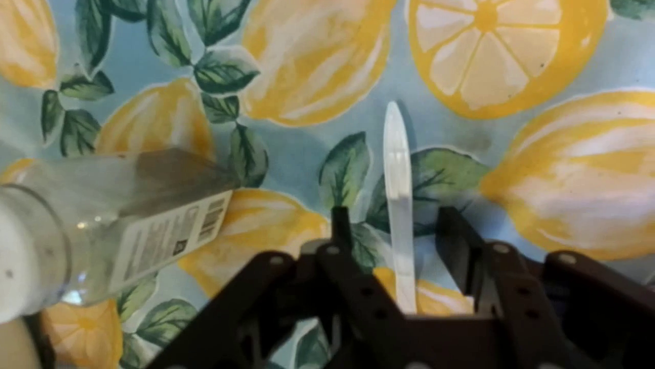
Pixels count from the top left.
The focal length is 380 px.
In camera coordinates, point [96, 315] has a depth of 23.9 cm.
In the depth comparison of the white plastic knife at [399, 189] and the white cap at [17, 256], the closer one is the white cap.
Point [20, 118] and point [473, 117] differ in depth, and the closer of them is point [473, 117].
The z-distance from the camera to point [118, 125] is 20.6 cm.
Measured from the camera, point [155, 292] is 22.1 cm away.
